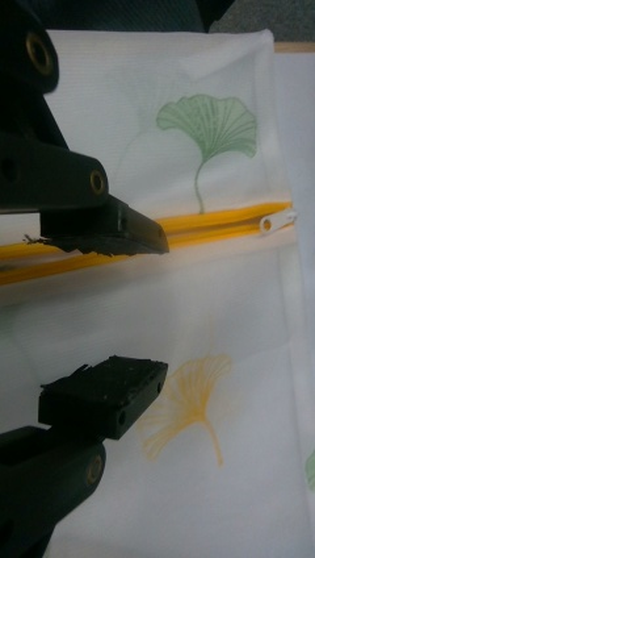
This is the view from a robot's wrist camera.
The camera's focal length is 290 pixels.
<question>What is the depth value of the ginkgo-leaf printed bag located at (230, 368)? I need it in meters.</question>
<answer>0.153</answer>
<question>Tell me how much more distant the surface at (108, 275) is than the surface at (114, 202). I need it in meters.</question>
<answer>0.059</answer>
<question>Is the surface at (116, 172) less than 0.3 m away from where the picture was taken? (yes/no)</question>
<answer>yes</answer>
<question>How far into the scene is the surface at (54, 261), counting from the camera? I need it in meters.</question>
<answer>0.128</answer>
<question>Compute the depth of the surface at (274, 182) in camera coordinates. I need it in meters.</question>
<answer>0.156</answer>
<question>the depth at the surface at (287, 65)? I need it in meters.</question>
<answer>0.156</answer>
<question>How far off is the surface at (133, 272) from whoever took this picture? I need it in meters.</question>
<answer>0.137</answer>
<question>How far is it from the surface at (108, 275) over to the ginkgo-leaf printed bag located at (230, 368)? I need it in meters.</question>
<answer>0.082</answer>
